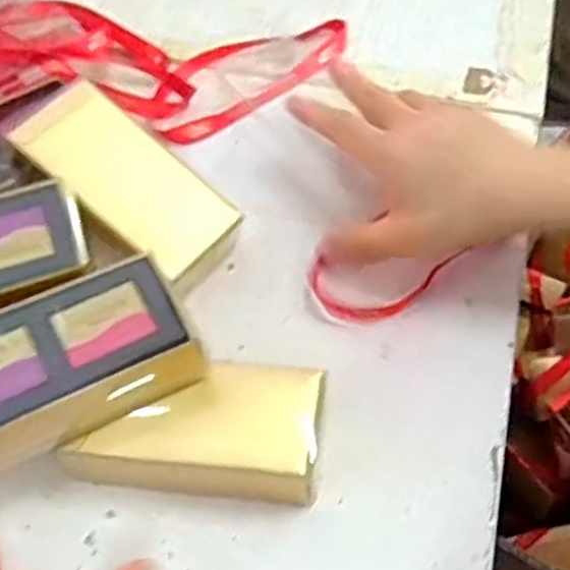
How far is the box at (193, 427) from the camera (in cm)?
37.9
